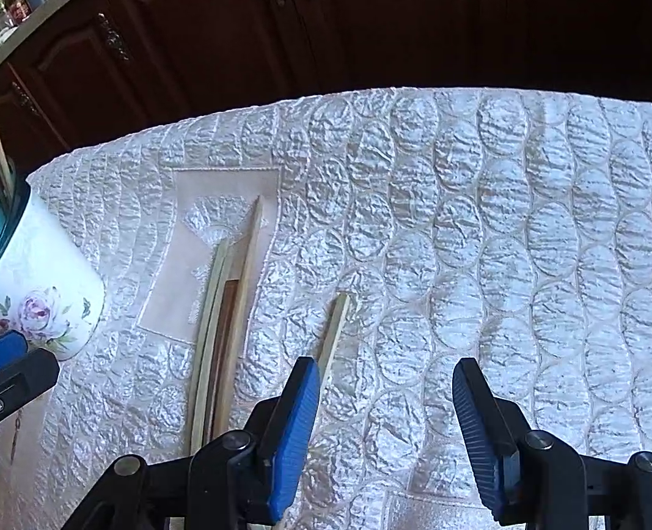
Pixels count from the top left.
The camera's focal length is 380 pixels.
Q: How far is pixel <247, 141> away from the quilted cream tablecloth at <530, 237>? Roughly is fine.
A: 8in.
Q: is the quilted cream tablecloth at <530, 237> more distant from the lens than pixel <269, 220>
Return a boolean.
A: False
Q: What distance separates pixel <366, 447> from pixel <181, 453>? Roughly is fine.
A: 4in.
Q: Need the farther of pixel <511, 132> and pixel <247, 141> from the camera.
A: Pixel <247, 141>.
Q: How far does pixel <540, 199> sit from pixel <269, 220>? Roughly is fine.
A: 7in.
